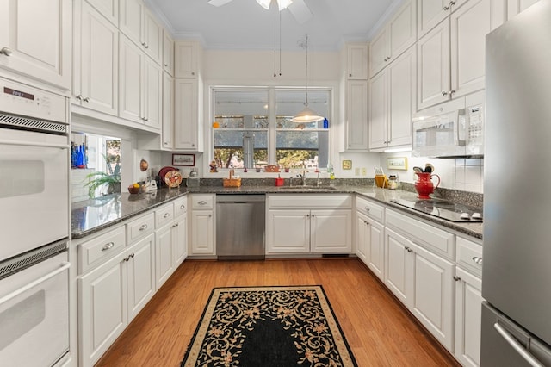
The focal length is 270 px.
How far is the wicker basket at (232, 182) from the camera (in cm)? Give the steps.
Opposite edges: (222, 182), (241, 182)
Real size: about 26.0 cm
Size in pixels = 241 - 222 = 19 px
Depth = focal length * real size / size in pixels = 270 * 26.0 / 19 = 369.5 cm
